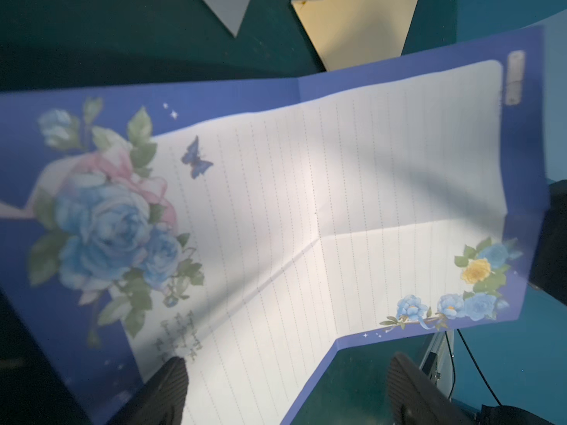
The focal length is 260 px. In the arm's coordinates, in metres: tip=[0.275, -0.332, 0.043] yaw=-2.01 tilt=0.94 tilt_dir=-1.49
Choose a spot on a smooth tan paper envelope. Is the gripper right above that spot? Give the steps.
Smooth tan paper envelope: pixel (354, 2)
Where the gripper would land: (232, 328)
Gap right in the picture ≈ 0.095 m
Gap up in the picture ≈ 0.175 m
Picture right, in the arm's axes = (cos(yaw), sin(yaw)) = (cos(-2.01), sin(-2.01)) = (-0.425, -0.905)
Picture up, in the arm's axes = (-sin(yaw), cos(yaw)) = (0.905, -0.425)
Move = gap right * picture right + gap up * picture up = 0.095 * (-0.425, -0.905) + 0.175 * (0.905, -0.425) = (0.118, -0.160) m
New position = tip + move = (0.275, -0.332) + (0.118, -0.160) = (0.393, -0.492) m
Distance to move = sqrt(0.118^2 + (-0.160)^2) = 0.199 m
Lined up (within 0.02 m)? 0.199 >= 0.02, so no
